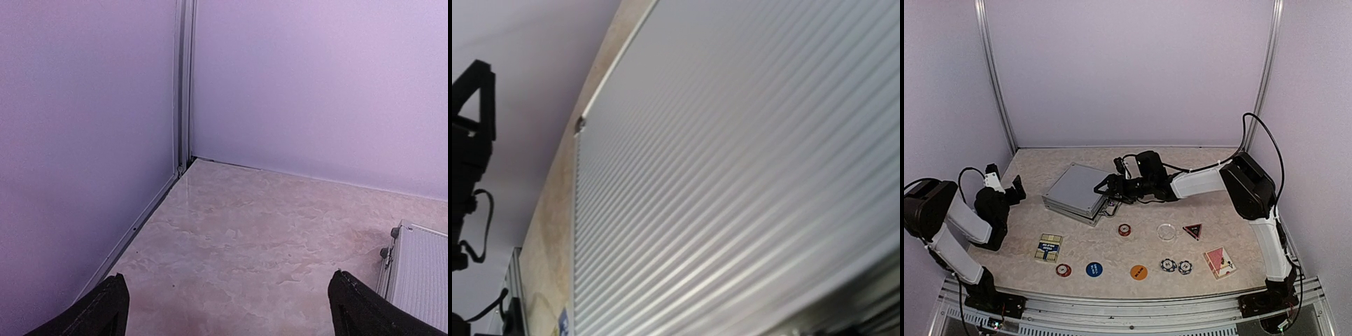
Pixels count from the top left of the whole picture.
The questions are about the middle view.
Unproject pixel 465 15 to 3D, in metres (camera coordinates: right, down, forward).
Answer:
(-0.295, -0.217, 0.441)

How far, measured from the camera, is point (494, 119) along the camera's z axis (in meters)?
0.298

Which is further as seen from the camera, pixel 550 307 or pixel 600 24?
pixel 600 24

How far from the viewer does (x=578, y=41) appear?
1.717ft

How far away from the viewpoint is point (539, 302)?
44.2 cm

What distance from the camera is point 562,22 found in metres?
0.502

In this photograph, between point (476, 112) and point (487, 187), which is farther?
point (487, 187)

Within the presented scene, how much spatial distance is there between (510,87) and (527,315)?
34.0 centimetres

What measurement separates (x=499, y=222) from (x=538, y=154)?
148 mm

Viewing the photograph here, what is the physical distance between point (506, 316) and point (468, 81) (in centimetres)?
39.5

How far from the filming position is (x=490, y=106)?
285 millimetres

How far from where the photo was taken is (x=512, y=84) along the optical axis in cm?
51.1

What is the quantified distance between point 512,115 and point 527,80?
0.204 feet

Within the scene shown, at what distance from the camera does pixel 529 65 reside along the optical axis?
509 millimetres

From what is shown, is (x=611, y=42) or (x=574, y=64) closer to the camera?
(x=611, y=42)

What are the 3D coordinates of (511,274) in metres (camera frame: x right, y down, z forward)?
(-0.293, 0.194, 0.603)

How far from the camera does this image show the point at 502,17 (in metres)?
0.464

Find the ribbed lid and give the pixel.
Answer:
(732, 176)
